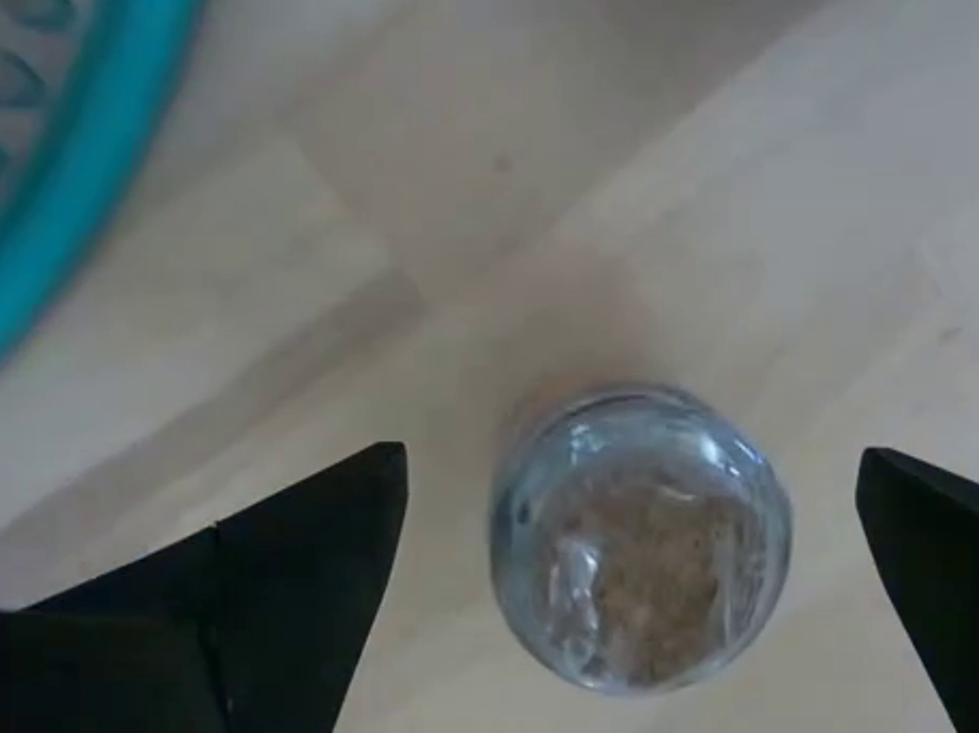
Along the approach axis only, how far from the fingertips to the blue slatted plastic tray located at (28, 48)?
2.2 cm
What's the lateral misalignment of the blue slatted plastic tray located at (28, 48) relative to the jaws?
9.5 cm left
